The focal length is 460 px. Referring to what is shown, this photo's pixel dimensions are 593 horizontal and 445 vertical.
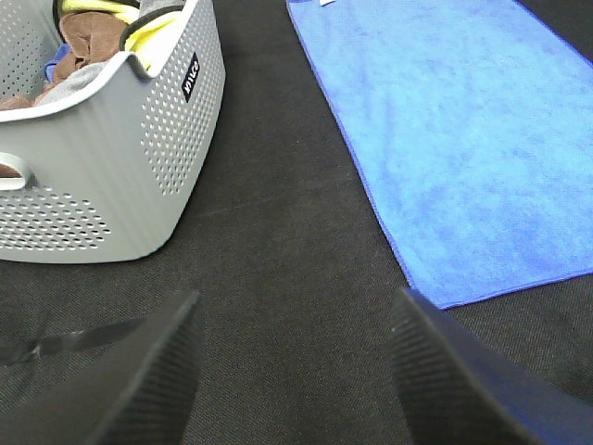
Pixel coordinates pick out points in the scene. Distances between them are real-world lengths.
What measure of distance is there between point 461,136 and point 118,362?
0.465m

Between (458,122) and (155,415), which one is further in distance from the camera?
(458,122)

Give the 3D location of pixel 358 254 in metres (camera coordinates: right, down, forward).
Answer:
(0.056, 0.046, 0.407)

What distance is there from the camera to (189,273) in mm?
414

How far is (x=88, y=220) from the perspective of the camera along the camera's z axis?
370 millimetres

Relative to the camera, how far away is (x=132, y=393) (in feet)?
0.242

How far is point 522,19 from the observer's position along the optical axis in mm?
613

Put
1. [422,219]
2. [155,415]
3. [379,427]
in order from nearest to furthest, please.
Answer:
[155,415], [379,427], [422,219]

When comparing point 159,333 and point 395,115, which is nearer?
point 159,333

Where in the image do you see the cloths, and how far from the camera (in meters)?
[88, 42], 0.532 meters

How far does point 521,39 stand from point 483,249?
0.334 meters

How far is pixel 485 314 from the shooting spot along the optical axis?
36.1 centimetres

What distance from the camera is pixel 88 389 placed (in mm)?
73

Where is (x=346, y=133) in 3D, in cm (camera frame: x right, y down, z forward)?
(5.8, -7.6, 50.8)

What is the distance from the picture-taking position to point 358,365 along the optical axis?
1.132 ft

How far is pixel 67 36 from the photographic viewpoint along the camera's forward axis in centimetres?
53.8

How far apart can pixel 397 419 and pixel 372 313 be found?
0.080m

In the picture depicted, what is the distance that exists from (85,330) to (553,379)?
1.196 ft
